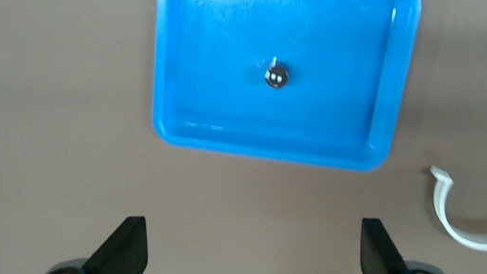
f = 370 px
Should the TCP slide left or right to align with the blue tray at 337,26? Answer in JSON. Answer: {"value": "right"}
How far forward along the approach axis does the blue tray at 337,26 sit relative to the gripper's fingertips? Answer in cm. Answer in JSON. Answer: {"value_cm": 34.2}
